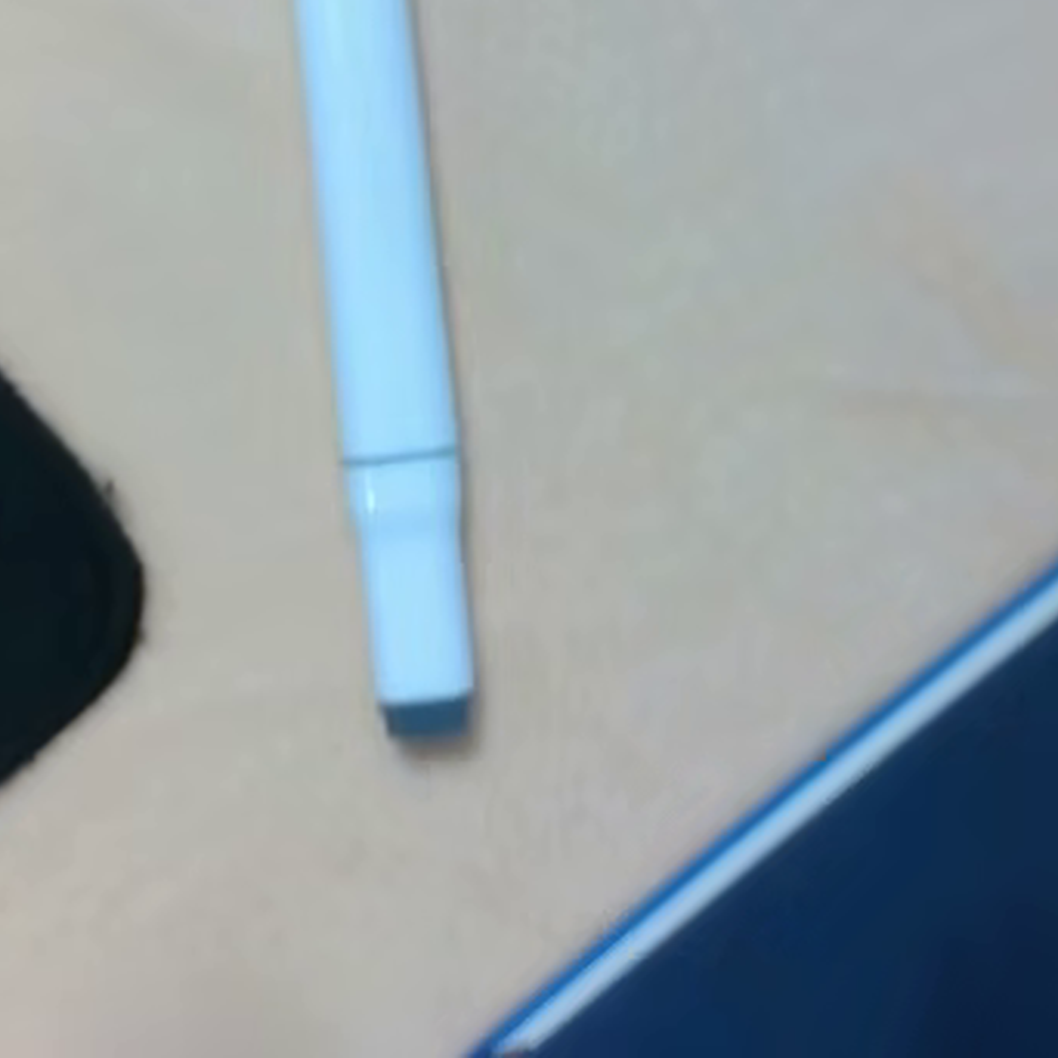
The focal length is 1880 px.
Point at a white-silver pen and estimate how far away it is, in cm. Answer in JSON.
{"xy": [363, 165], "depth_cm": 24.7}
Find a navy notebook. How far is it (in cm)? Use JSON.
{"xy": [1050, 842], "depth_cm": 24.1}
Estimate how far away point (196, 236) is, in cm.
25.0
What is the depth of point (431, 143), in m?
0.252
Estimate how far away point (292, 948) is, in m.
0.250
